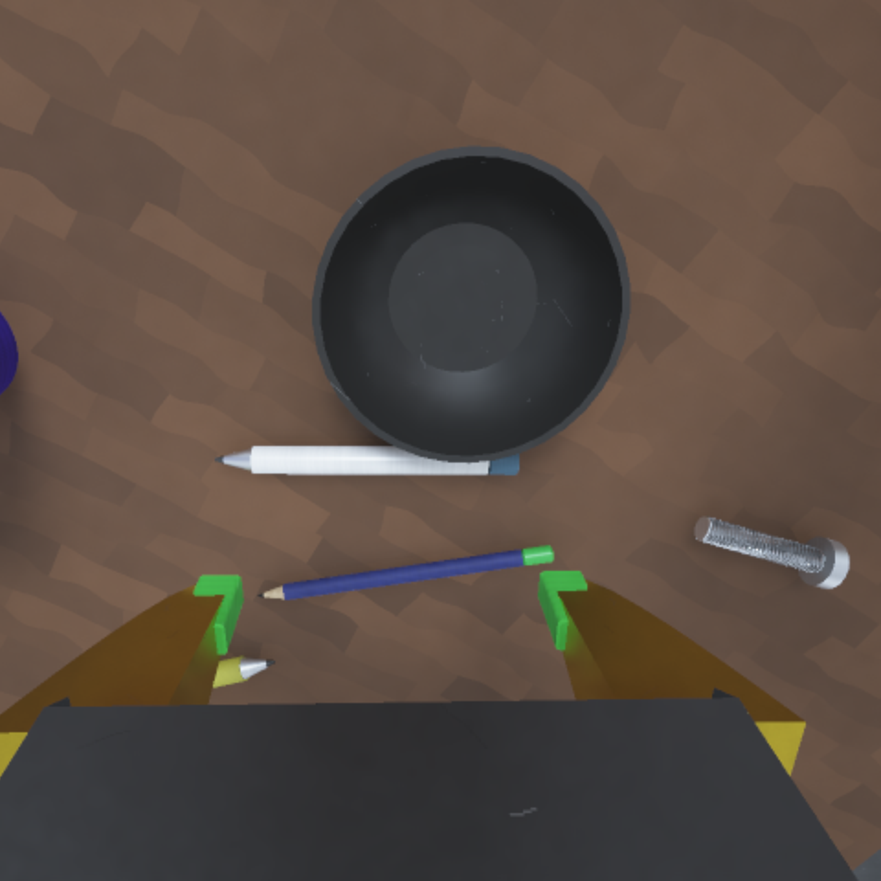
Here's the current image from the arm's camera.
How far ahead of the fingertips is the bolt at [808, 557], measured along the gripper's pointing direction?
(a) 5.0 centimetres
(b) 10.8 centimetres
b
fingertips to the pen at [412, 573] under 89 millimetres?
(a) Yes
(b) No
b
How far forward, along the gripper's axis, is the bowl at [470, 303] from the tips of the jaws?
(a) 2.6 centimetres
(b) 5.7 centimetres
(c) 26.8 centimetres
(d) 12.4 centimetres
d
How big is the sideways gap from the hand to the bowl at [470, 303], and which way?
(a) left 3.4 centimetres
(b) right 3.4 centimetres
b
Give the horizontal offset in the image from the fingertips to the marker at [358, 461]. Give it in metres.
Left 0.013 metres.
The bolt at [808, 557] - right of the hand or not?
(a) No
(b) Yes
b
